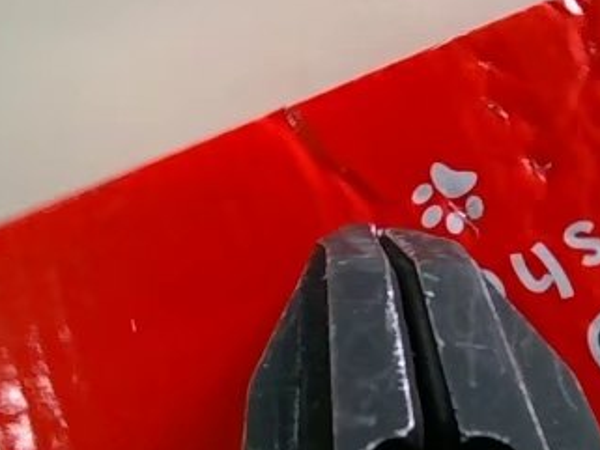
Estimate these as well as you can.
Question: Work out how far the spot at (486, 90) is from the camera's viewpoint.
A) 68 millimeters
B) 124 millimeters
Answer: B

Question: How far is the spot at (346, 284) from me, looking through this camera?
A) 78 millimeters
B) 168 millimeters
Answer: A

Question: i need the depth for the spot at (62, 226)
A) 235 millimeters
B) 119 millimeters
Answer: B

